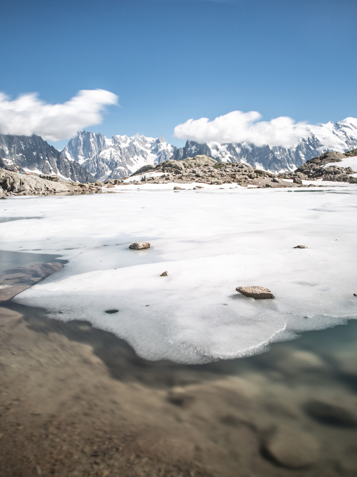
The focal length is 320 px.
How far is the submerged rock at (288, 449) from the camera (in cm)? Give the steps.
Endpoints: (264, 446), (320, 446)
Actual size ~ 35.6 cm
Size in the image = 320 - 264 = 56 px
Depth = focal length * actual size / size in the image = 320 * 35.6 / 56 = 203.4 cm
